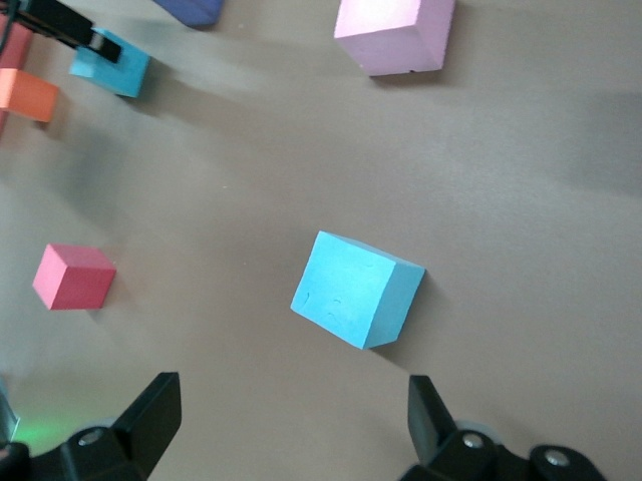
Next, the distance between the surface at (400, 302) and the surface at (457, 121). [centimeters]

roughly 14 centimeters

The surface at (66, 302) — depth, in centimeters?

47 centimeters from the camera.

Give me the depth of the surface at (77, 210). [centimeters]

That's 58 centimeters.

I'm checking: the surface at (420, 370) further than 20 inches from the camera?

No.

